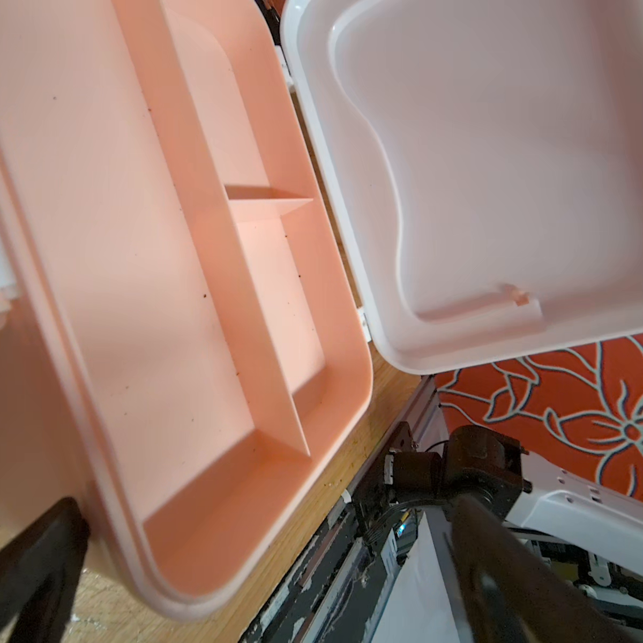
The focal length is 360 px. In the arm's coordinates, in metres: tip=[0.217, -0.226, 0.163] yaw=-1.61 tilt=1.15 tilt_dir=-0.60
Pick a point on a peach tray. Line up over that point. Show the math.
Peach tray: pixel (112, 250)
Spot straight below the gripper: (45, 499)
Gap right in the image ≈ -0.036 m (as if seen from straight overhead; perspective puts the point's pixel right of the landing spot)
Gap up in the image ≈ 0.077 m
Image right, in the arm's axes = (cos(yaw), sin(yaw)) = (cos(-1.61), sin(-1.61)) = (-0.039, -0.999)
Image up, in the arm's axes = (-sin(yaw), cos(yaw)) = (0.999, -0.039)
Move = gap right × image right + gap up × image up = -0.036 × (-0.039, -0.999) + 0.077 × (0.999, -0.039) = (0.078, 0.033) m
Target = tip + move = (0.217, -0.226) + (0.078, 0.033) = (0.295, -0.193) m
Distance to move = √(0.078² + 0.033²) = 0.085 m
Already lined up (within 0.02 m)? 0.085 ≥ 0.02, so no
